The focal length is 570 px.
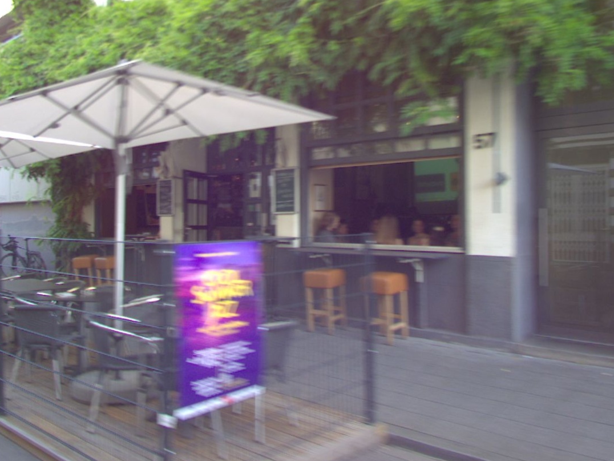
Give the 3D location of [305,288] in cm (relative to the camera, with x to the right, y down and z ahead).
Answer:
(-4, 76, 778)

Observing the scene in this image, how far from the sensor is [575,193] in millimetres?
6163

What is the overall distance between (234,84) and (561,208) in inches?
158

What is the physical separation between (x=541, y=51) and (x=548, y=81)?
1.01ft

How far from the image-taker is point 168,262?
9.53 metres

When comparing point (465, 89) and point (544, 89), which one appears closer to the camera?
point (544, 89)

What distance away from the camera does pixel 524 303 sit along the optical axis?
608 centimetres

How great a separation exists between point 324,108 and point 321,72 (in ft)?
2.32

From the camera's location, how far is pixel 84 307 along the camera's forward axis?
11.1 meters

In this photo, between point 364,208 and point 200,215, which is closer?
point 200,215

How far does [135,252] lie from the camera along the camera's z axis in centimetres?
937

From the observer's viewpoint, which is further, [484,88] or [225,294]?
[225,294]

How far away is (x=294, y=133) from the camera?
25.5 ft

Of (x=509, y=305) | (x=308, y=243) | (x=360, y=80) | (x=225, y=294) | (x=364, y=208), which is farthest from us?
(x=364, y=208)

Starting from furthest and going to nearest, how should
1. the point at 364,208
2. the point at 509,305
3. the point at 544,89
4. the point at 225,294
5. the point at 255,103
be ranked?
the point at 364,208 > the point at 225,294 > the point at 509,305 > the point at 544,89 > the point at 255,103

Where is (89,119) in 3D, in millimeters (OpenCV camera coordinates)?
(-1815, -903, 4570)

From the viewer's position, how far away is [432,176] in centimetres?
1641

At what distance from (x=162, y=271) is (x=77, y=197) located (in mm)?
2842

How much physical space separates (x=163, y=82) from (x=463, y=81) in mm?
2971

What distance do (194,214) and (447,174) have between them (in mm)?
8840

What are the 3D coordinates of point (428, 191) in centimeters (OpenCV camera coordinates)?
(341, -107, 1650)

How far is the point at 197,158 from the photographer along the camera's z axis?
32.4ft

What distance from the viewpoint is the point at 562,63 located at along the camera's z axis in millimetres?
5457
